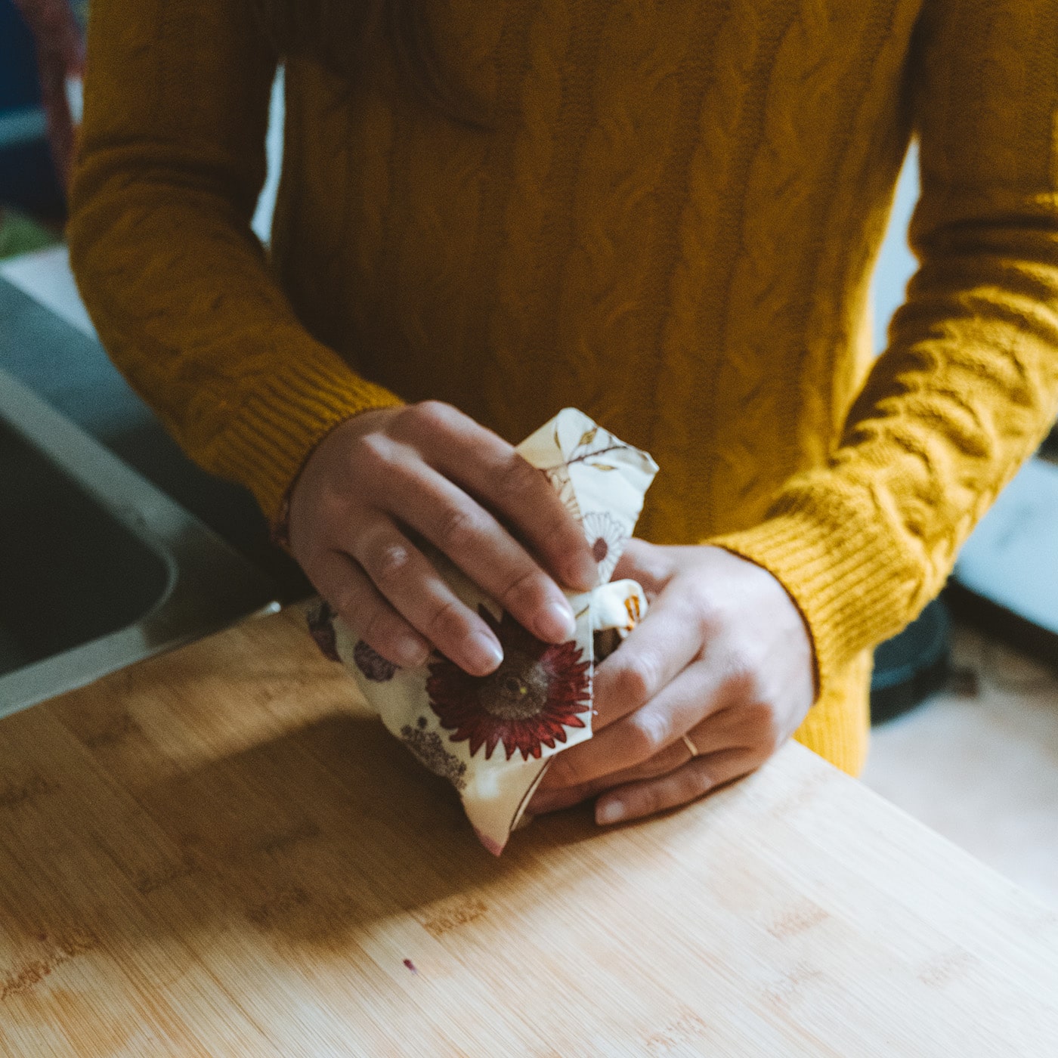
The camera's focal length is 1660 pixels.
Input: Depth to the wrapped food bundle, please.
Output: 699 millimeters
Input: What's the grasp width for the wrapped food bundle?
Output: 119 millimeters
